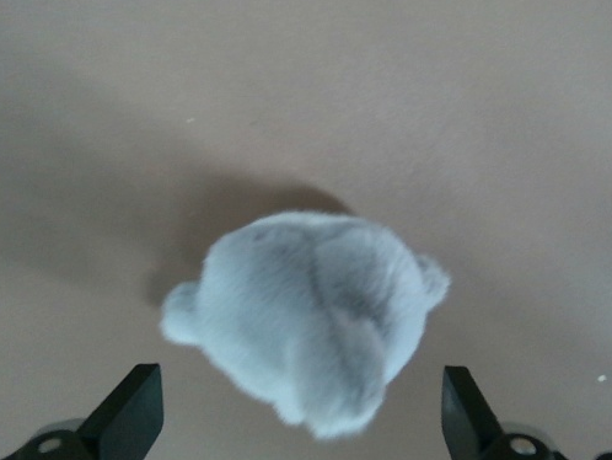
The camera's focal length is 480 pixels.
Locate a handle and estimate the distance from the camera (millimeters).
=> Not found.
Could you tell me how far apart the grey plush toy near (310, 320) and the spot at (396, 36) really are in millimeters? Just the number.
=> 127
